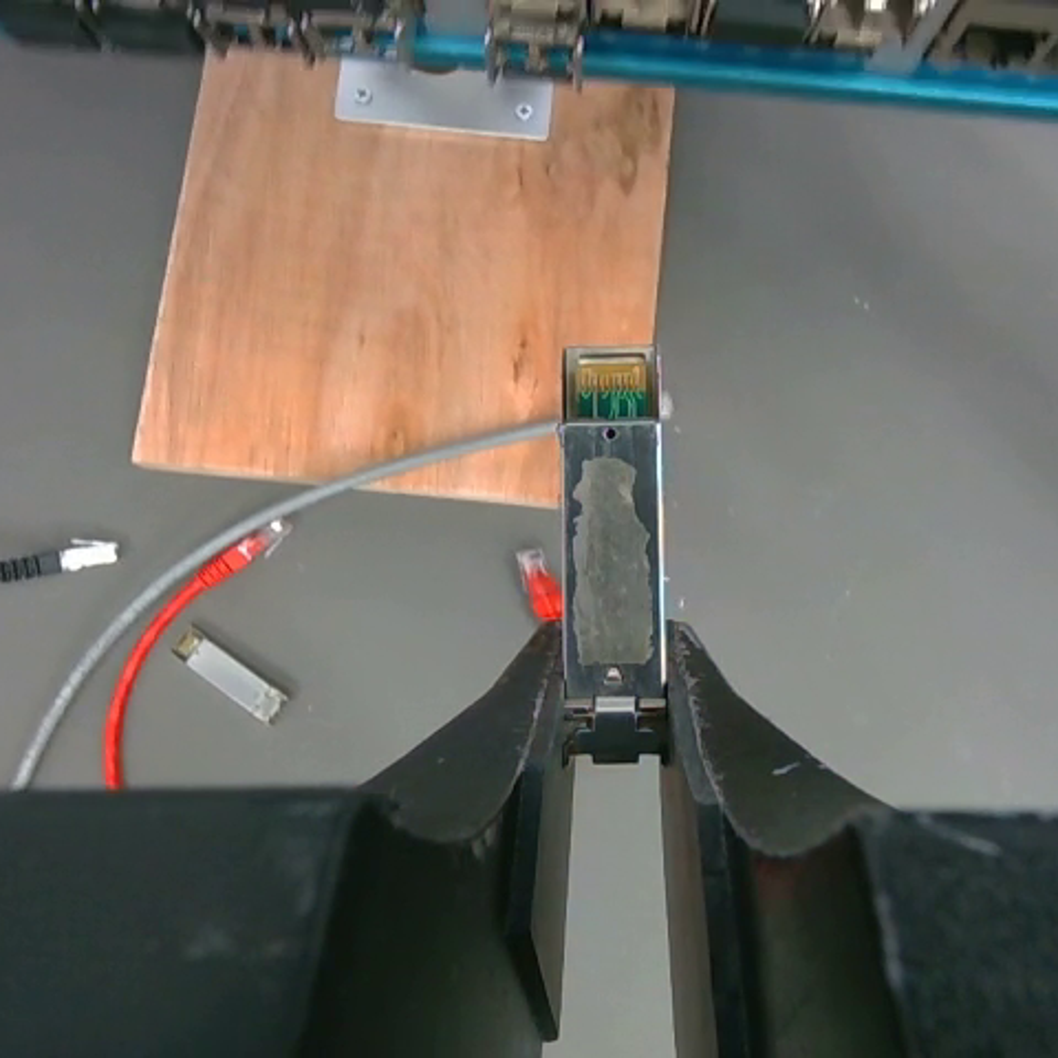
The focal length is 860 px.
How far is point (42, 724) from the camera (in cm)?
36.0
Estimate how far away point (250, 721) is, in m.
0.369
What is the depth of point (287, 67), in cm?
40.1
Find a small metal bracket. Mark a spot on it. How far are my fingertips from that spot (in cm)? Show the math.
Where the fingertips would meet: pixel (616, 641), depth ≈ 14.9 cm
Small metal bracket: pixel (375, 93), depth ≈ 40.0 cm
Forward = object depth − fingertip depth = 40.0 − 14.9 = 25.1 cm
Right of the fingertips ≈ -11.1 cm
Down from the fingertips ≈ -22.3 cm
Straight-line distance = √(forward² + right² + down²) = √(25.1² + (-11.1)² + (-22.3)²) = 35.4 cm
